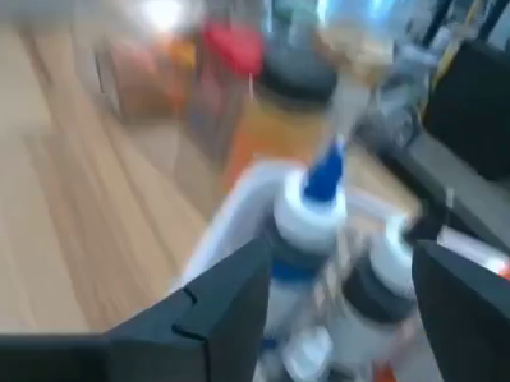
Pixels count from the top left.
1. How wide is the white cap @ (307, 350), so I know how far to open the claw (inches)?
It's about 0.9 in across.
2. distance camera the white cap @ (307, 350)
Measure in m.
The white cap @ (307, 350) sits about 0.182 m away.
